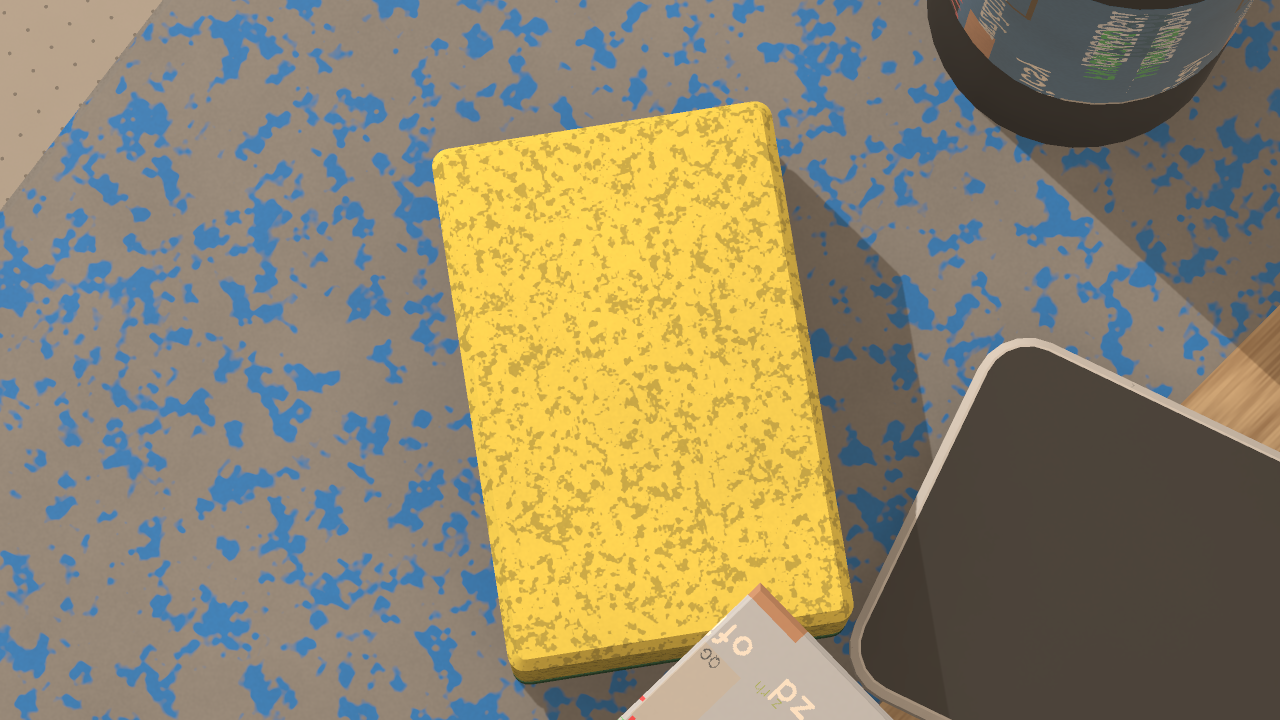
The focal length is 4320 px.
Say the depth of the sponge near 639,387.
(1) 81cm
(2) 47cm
1
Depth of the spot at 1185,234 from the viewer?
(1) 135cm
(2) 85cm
2
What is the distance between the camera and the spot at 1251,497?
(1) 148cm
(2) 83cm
2
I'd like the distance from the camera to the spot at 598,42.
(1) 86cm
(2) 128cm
1
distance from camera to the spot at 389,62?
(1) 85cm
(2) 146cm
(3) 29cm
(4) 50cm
1
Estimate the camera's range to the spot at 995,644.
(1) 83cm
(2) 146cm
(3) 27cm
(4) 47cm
1
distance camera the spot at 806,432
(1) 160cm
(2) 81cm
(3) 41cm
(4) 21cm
2
